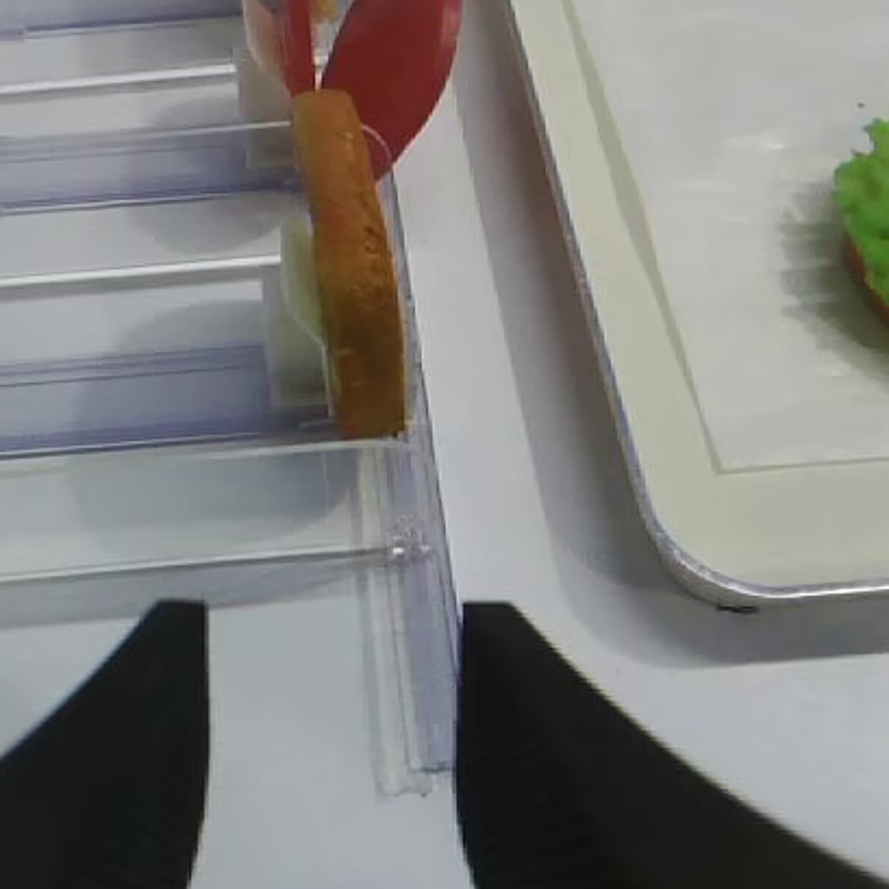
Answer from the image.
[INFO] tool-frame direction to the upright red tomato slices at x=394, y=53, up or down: up
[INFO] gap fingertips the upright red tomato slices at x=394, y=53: 283 mm
